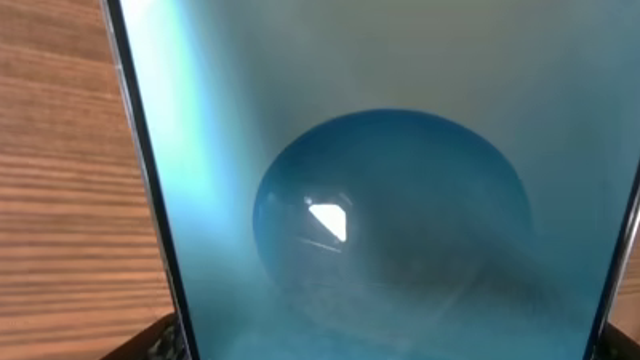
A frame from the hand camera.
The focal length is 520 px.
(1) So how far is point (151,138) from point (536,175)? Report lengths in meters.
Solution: Roughly 0.055 m in a straight line.
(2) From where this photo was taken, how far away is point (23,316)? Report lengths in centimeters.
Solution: 27.1 cm.
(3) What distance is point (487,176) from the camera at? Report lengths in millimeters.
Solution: It's about 72 mm away.
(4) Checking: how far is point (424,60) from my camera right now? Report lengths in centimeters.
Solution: Looks like 6.5 cm.
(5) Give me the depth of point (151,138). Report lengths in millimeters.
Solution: 76 mm from the camera.
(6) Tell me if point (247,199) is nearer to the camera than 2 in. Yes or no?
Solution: No.
